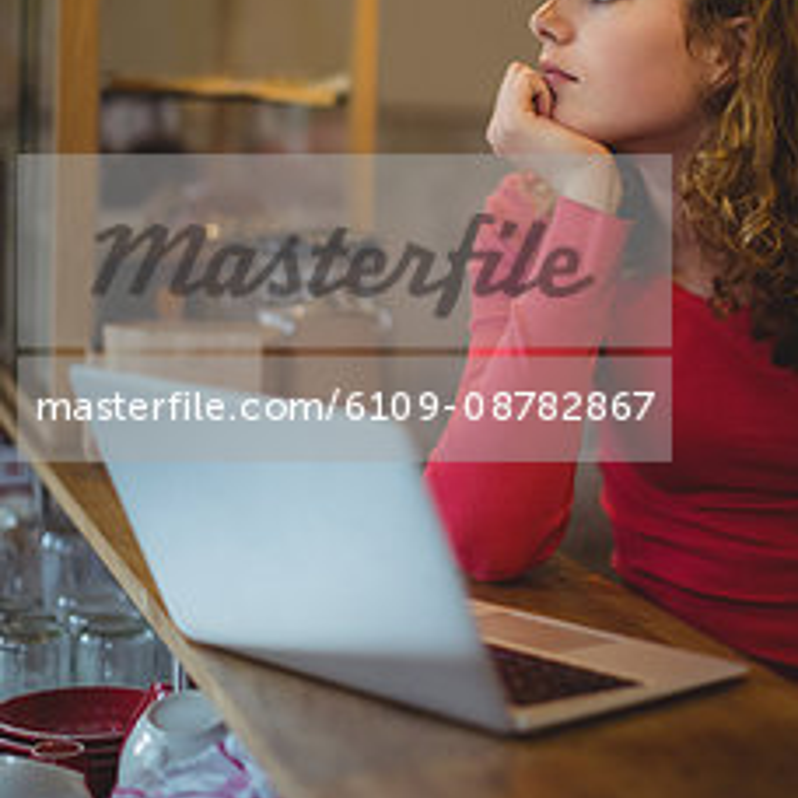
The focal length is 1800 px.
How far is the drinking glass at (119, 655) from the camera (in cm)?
191.1
